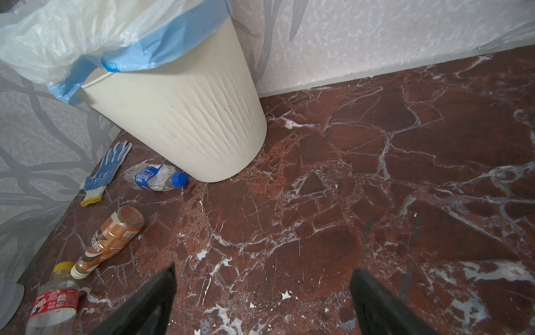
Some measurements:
For the brown-label bottle at pixel x=113, y=237 to switch to the other side of the gripper, must it move left or right in the camera's view? Answer in JSON.
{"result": "right"}

Suppose the image is rotated 180 degrees. Which of the brown-label bottle at pixel x=113, y=237 or the crushed blue-label bottle at pixel x=156, y=178 would end up nearer the top edge? Answer in JSON.
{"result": "the brown-label bottle"}

